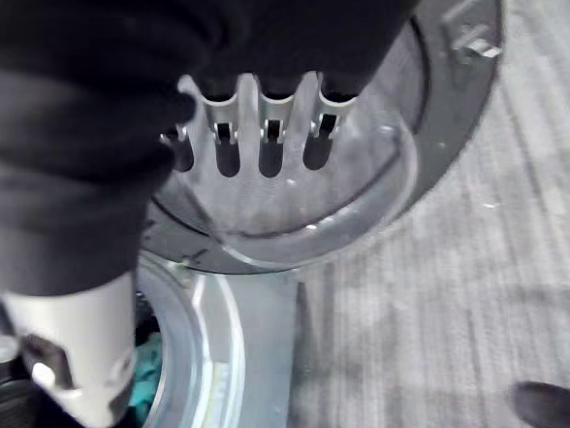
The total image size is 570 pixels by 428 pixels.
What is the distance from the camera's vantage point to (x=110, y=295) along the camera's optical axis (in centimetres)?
7.6

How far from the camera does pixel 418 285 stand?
609 millimetres

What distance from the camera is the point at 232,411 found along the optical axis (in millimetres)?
446

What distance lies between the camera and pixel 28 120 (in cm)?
5.1

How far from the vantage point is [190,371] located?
16.87 inches

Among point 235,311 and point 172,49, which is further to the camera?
point 235,311

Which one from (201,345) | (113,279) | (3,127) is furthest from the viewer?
(201,345)

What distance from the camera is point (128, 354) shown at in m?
0.09

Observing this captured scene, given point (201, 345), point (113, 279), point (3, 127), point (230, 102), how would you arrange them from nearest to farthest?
point (3, 127) < point (113, 279) < point (230, 102) < point (201, 345)

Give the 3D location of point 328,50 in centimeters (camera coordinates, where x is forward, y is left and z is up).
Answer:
(9.0, -1.2, 4.5)

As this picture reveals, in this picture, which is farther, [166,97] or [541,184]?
[541,184]

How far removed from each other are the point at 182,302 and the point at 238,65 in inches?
16.91

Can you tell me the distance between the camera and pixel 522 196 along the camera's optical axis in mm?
598

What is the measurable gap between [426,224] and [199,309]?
49.6 centimetres

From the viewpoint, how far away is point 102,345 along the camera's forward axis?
0.08m

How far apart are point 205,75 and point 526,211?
67.8cm

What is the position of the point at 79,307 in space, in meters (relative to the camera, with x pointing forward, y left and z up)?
(0.071, 0.051, -0.023)

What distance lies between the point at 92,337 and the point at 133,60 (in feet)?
0.22

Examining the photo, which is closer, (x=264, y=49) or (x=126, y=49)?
(x=126, y=49)

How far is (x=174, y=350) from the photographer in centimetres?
42.8

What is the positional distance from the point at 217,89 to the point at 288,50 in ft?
0.27

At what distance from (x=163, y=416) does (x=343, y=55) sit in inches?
19.02

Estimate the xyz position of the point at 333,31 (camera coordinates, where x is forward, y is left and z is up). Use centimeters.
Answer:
(8.5, -1.3, 4.8)
